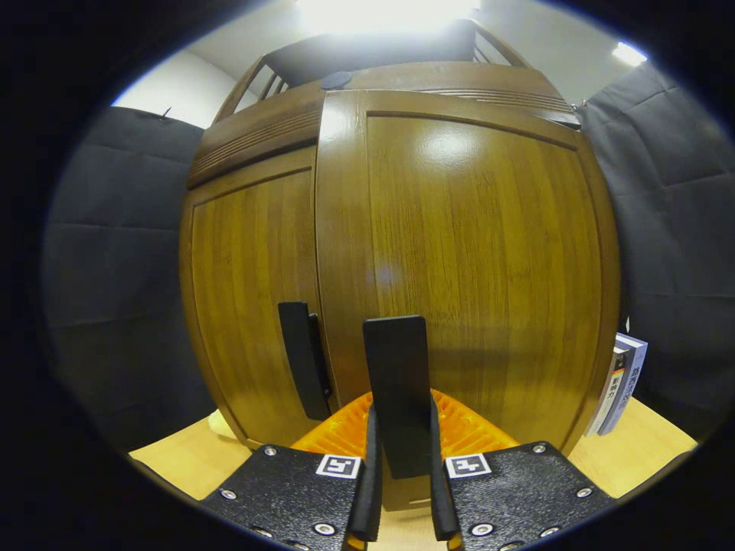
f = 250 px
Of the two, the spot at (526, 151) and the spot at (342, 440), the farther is the spot at (526, 151).
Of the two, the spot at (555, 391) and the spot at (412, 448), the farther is the spot at (555, 391).
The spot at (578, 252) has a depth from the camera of 14.1cm.
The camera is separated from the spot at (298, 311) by 19.6cm.
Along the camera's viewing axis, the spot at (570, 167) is 13.7cm out.
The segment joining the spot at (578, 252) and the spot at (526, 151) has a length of 10.2cm.
